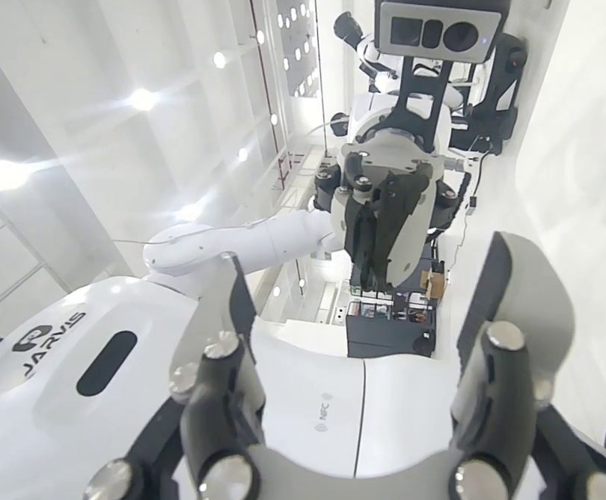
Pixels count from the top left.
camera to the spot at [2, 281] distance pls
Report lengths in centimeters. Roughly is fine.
402
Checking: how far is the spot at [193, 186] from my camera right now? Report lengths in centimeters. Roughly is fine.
579
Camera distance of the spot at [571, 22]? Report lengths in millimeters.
370
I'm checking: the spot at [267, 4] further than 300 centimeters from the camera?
Yep
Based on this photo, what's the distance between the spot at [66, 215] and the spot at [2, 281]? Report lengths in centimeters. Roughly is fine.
91
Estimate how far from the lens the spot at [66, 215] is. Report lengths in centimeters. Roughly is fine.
445
